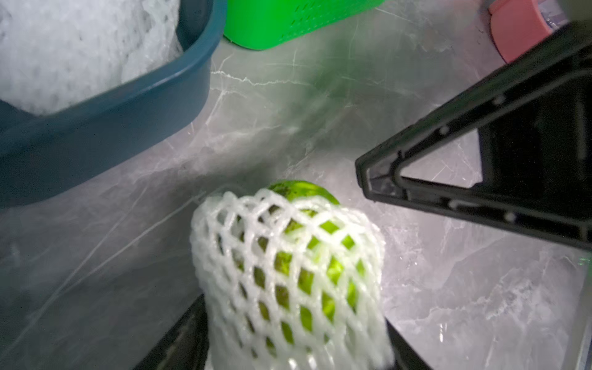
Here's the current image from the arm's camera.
From fingertips to the dark tub @ column 128, row 106, what's the distance? Use a full sentence.
=> Measured from the fingertips, the dark tub @ column 128, row 106 is 9.9 centimetres away.
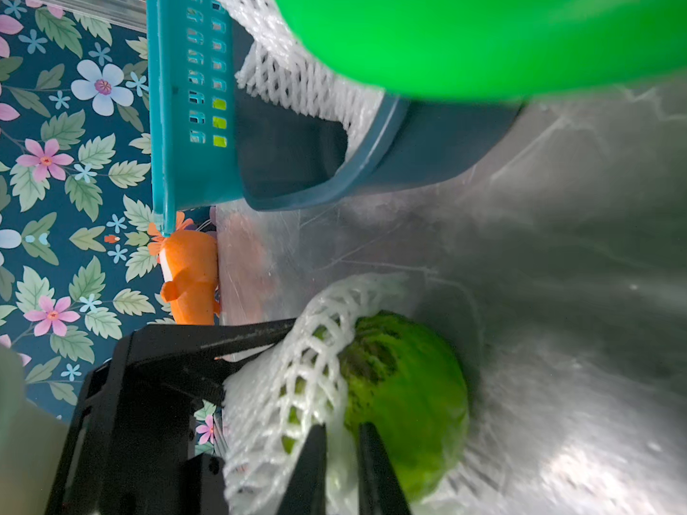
From fingertips to the green custard apple, what's the distance? Use a full sentence.
=> Measured from the fingertips, the green custard apple is 2.8 centimetres away.
